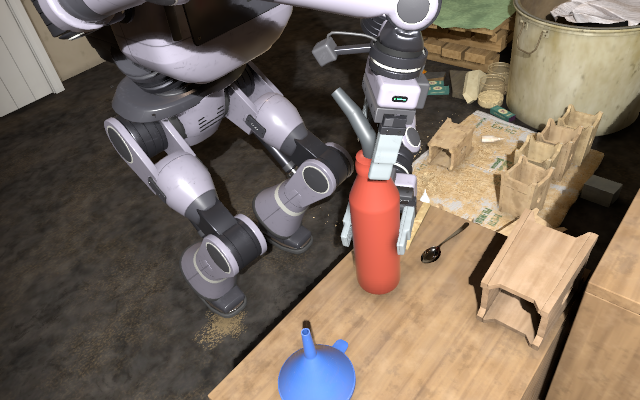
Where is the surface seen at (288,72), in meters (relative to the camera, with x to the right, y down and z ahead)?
(-0.163, -0.660, 2.553)

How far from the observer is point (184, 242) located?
1675mm

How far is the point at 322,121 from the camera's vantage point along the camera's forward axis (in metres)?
2.15

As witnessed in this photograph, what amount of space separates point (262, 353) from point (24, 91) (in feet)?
8.03

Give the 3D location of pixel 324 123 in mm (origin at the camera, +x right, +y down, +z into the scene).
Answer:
(20, -332, 2141)

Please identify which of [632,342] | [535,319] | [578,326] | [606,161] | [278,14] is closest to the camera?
[632,342]

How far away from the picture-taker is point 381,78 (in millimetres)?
582

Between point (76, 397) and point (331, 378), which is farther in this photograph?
point (76, 397)

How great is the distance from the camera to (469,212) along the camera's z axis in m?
1.61

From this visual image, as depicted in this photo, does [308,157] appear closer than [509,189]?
Yes

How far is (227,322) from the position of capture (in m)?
1.40

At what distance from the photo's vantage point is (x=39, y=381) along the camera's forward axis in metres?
1.33

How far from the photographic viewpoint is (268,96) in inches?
49.80

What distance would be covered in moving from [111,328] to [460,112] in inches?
61.12

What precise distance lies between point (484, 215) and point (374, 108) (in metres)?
1.11

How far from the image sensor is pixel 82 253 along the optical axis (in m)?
1.69

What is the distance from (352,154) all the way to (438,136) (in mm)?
347

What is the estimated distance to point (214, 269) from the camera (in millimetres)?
1175

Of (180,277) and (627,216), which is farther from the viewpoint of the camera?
(180,277)

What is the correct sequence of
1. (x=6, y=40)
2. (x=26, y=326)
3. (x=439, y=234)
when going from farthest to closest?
(x=6, y=40), (x=26, y=326), (x=439, y=234)

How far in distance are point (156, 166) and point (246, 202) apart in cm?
70.7

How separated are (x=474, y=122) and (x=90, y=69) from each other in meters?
2.20

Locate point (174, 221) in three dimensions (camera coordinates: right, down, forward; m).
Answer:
(-0.520, 0.077, 1.763)
